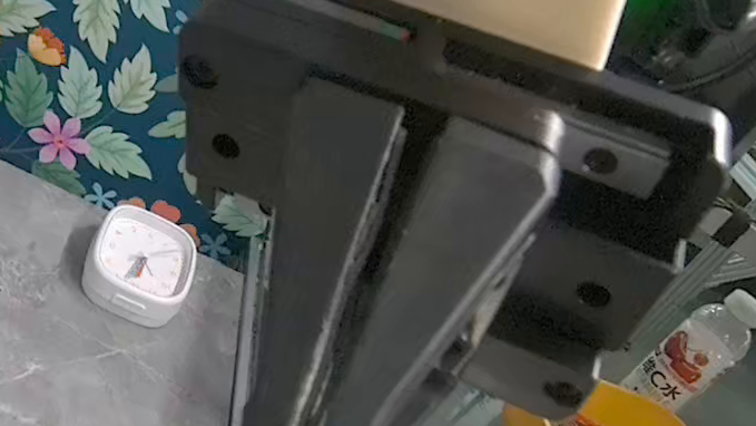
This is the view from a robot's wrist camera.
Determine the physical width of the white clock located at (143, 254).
3.6 inches

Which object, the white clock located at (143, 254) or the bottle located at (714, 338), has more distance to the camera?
the bottle

